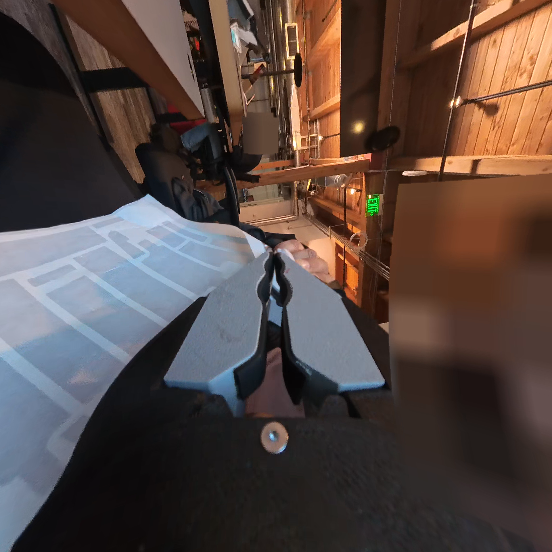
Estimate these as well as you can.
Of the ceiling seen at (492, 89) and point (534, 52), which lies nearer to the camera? Point (534, 52)
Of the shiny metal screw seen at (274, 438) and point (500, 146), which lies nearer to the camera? The shiny metal screw seen at (274, 438)
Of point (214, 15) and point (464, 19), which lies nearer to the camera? Point (214, 15)
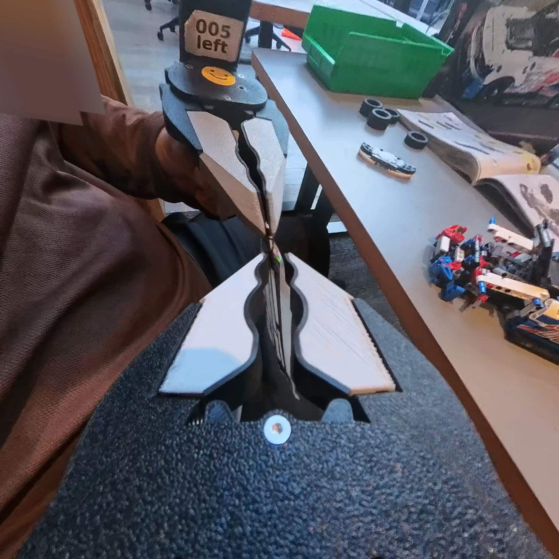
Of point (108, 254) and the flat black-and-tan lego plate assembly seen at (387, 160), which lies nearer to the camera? Point (108, 254)
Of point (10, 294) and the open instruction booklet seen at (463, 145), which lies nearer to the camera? Point (10, 294)
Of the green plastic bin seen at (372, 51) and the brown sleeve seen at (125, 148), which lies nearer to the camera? The brown sleeve
